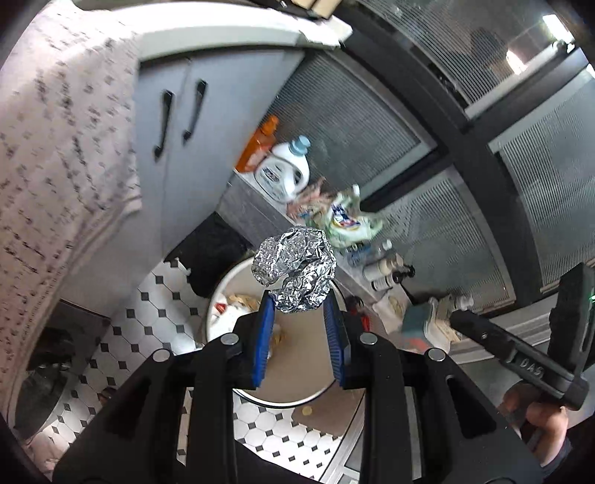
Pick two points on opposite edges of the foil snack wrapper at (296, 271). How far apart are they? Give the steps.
Real span ~ 4.1 cm
Endpoints: (281, 235), (313, 309)
Apparent span = sqrt((313 - 281)**2 + (309 - 235)**2) = 81 px
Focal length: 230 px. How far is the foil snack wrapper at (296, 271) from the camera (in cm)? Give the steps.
Distance = focal length * real span / apparent span = 230 * 4.1 / 81 = 11.6 cm
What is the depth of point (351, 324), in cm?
8.8
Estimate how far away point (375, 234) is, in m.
0.82
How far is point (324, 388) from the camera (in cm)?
30.3
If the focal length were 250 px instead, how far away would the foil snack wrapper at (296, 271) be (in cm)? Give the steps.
Distance = focal length * real span / apparent span = 250 * 4.1 / 81 = 12.7 cm
